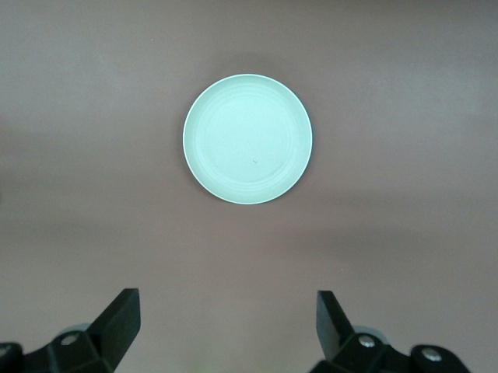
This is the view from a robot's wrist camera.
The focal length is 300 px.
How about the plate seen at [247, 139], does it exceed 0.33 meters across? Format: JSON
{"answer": false}

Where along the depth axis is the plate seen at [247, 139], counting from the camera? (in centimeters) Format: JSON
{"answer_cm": 54}

